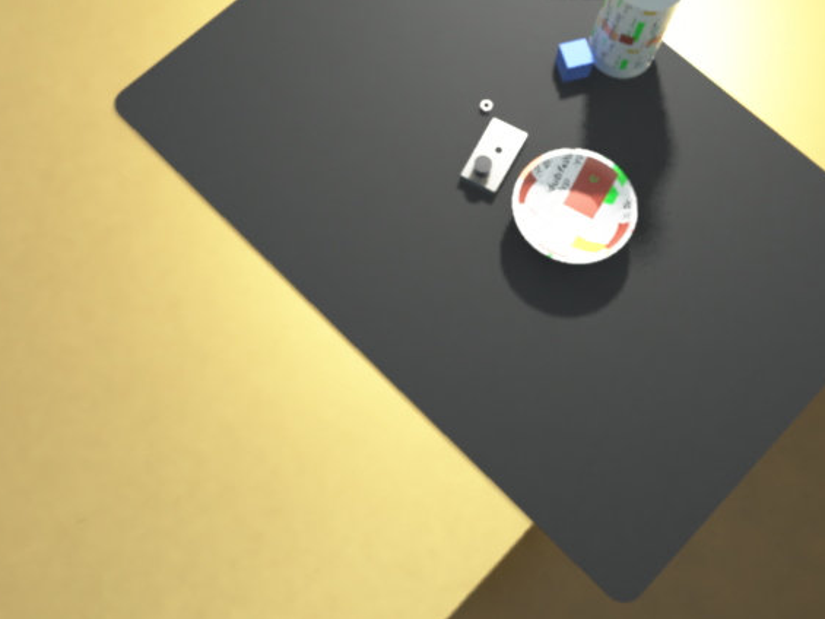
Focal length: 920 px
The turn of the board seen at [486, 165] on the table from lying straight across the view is 62°.
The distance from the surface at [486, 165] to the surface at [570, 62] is 137 millimetres.
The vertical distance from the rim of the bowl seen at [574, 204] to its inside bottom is 26 millimetres.
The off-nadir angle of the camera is 18°.
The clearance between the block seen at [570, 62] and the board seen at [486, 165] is 74 millimetres.
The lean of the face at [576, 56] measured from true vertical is 89°.
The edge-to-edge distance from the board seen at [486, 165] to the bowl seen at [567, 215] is 24 millimetres.
